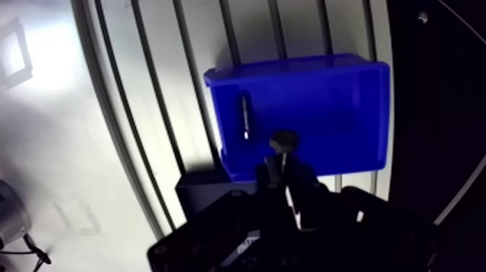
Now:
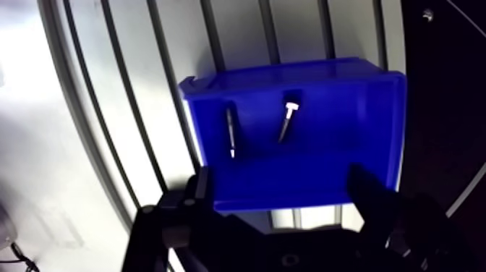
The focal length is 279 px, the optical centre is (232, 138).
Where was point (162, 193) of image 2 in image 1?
[181, 175]
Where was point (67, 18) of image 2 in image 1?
[98, 17]
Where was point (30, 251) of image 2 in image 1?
[43, 242]
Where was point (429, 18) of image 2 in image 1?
[424, 20]
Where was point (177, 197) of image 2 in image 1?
[195, 177]
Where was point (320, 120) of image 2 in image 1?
[320, 106]
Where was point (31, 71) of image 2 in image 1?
[60, 64]
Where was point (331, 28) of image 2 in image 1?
[329, 29]
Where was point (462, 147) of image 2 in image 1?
[457, 145]
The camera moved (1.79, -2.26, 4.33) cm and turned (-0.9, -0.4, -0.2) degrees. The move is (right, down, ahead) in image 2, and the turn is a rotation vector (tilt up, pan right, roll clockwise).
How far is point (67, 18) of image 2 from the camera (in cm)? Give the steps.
Same point in image 1: (98, 17)
Lens distortion: too large to triangulate
Estimated depth: about 24.2 cm
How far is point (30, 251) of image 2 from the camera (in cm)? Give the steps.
Same point in image 1: (43, 242)
Lens distortion: too large to triangulate
Estimated depth: about 45.9 cm
